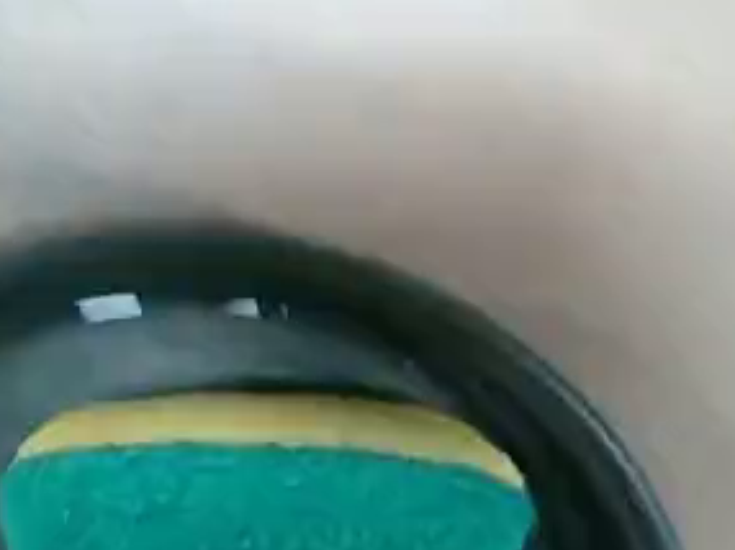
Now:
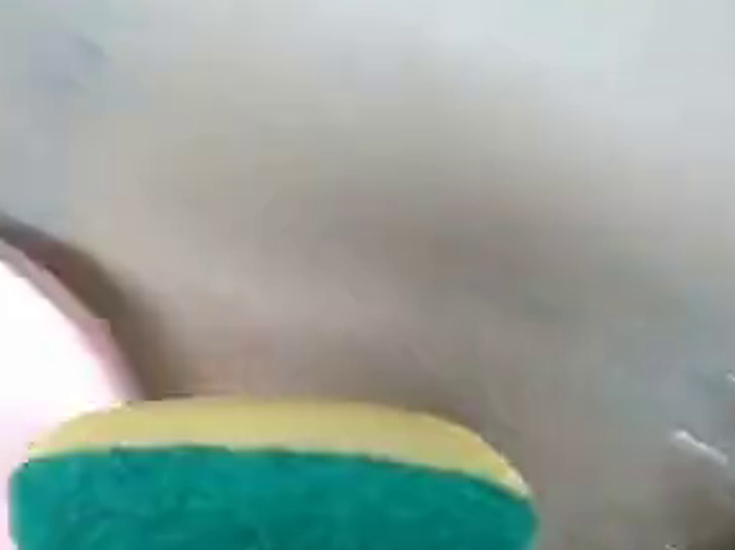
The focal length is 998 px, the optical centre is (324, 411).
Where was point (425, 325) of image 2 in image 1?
out of view
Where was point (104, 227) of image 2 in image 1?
out of view
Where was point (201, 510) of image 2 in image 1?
moved
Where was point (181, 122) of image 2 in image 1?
out of view
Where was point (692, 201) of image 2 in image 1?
out of view
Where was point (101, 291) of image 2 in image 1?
out of view
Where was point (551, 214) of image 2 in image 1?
out of view
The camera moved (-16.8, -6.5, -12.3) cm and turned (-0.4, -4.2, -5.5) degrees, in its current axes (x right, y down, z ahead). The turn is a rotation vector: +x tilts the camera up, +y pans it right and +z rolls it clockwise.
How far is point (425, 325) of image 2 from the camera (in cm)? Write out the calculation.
In image 1: out of view, so can't triangulate
Depth by eye ≈ 28.3 cm
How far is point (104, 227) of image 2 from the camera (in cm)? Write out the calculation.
In image 1: out of view, so can't triangulate
Depth by eye ≈ 28.7 cm
